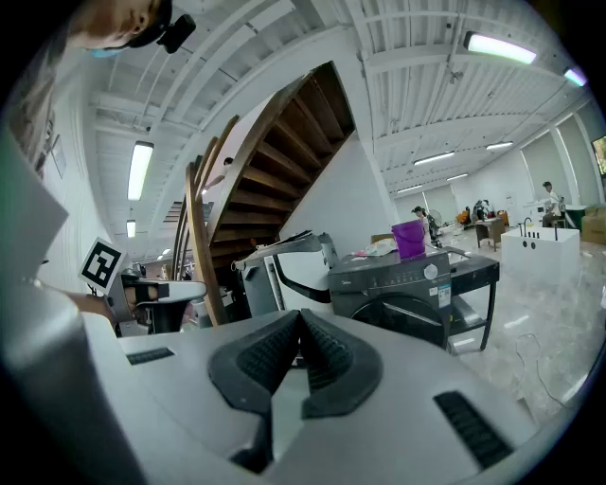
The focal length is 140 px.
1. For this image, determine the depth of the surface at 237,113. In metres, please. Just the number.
1.018
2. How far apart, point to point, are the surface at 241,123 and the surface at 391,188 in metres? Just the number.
4.423
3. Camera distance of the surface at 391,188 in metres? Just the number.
3.929
